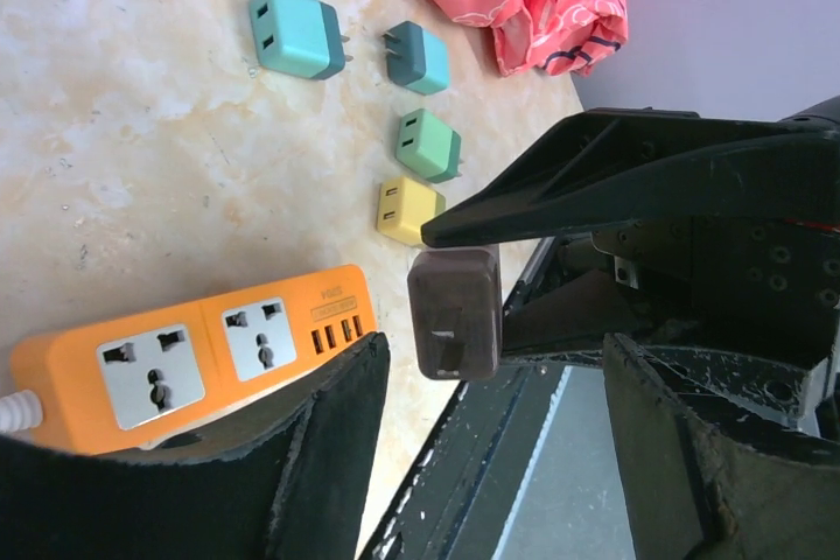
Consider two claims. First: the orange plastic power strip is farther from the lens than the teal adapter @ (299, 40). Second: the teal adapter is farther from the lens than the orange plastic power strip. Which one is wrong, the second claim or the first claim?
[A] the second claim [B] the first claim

B

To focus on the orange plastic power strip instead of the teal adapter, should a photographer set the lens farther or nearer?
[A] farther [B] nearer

B

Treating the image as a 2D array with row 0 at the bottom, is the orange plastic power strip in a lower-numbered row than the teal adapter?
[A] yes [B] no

A

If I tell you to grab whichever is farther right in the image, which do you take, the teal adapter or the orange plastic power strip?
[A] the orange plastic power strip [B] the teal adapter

B

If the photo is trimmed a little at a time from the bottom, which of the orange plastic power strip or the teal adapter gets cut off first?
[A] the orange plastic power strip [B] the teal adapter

A

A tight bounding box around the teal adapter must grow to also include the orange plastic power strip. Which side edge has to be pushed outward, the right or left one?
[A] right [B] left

B

